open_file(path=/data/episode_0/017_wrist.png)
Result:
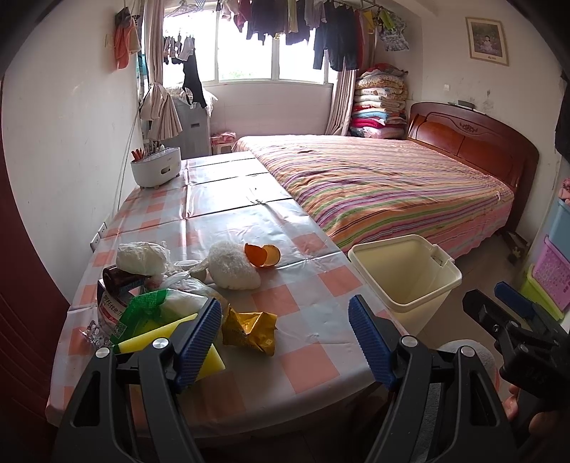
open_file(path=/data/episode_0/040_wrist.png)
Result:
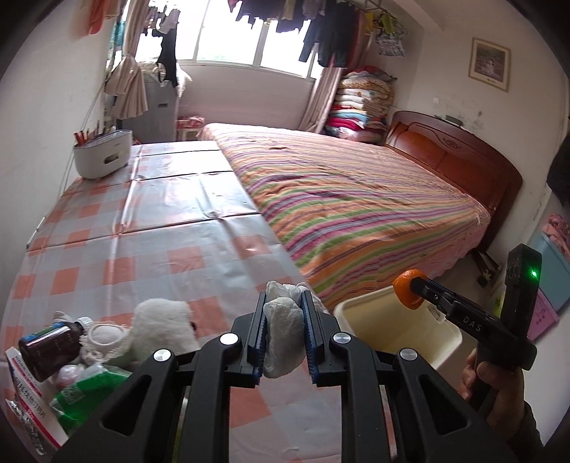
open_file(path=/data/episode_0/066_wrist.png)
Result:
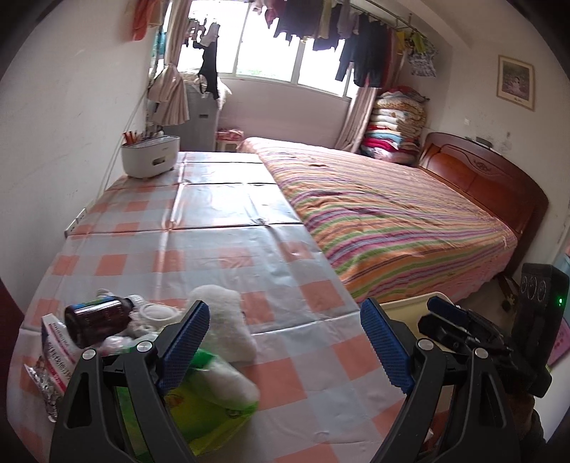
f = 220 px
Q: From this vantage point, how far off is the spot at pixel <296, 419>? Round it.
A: about 0.17 m
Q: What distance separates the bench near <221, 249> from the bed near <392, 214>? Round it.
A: about 0.54 m
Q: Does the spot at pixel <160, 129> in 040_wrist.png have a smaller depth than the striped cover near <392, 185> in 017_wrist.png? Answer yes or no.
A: no
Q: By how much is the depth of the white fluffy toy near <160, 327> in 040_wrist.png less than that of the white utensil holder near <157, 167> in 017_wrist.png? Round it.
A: 0.50 m
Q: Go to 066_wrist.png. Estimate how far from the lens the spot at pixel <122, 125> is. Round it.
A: about 0.83 m
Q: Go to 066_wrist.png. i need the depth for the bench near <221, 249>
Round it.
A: about 0.38 m
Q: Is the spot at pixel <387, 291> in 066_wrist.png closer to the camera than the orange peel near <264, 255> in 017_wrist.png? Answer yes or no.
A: no
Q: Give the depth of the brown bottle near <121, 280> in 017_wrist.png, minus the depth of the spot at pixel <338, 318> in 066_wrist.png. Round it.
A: -0.06 m
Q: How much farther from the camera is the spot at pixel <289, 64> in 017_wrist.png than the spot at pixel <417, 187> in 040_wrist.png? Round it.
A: 1.18 m
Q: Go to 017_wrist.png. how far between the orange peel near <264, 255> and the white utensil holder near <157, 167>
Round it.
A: about 0.60 m
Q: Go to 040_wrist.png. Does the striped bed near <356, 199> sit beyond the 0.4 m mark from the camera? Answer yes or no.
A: yes
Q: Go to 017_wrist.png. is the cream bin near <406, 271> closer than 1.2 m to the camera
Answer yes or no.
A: yes
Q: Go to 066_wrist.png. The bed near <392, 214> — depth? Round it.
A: about 0.64 m
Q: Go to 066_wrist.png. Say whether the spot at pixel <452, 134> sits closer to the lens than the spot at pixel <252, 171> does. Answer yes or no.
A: no
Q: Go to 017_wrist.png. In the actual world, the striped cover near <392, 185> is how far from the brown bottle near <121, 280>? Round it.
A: about 0.82 m
